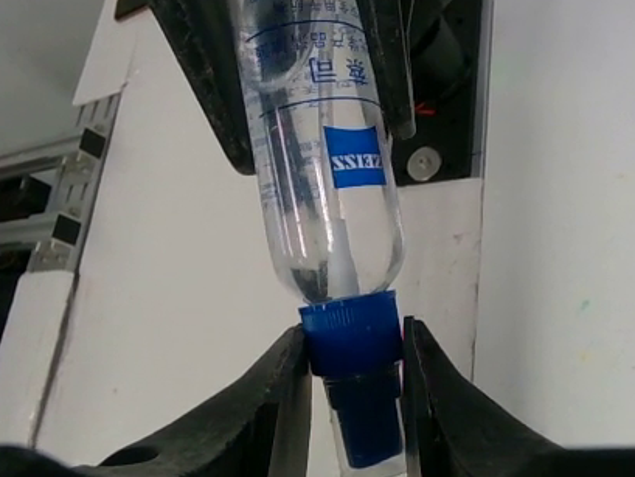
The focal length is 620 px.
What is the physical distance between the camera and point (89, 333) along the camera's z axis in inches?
26.62

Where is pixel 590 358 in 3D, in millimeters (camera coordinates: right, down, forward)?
(172, 75, 369)

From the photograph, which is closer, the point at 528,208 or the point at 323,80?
the point at 323,80

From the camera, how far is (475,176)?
46.5cm

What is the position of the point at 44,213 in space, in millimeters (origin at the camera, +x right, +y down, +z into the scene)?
(-319, -29, 754)

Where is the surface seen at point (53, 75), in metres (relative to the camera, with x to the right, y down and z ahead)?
(-0.508, -0.315, 1.247)

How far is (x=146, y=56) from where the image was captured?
31.97 inches

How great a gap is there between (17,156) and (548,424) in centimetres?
76.4

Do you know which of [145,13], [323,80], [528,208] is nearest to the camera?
[323,80]

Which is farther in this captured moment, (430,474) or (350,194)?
(350,194)

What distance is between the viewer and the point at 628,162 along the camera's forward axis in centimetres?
39.9

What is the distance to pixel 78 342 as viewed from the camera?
68.1cm

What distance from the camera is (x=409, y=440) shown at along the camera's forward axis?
11.7 centimetres

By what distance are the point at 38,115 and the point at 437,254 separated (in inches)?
45.47

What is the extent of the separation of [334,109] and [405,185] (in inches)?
14.58

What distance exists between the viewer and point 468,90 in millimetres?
492

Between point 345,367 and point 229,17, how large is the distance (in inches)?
3.24

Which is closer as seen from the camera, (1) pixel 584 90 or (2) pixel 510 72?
(1) pixel 584 90

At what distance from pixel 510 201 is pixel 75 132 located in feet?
1.862

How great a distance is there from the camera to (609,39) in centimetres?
43.9

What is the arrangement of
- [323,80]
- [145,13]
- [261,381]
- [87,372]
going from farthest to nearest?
[145,13]
[87,372]
[323,80]
[261,381]

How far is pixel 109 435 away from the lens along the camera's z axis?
600mm

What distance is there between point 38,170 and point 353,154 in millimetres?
798
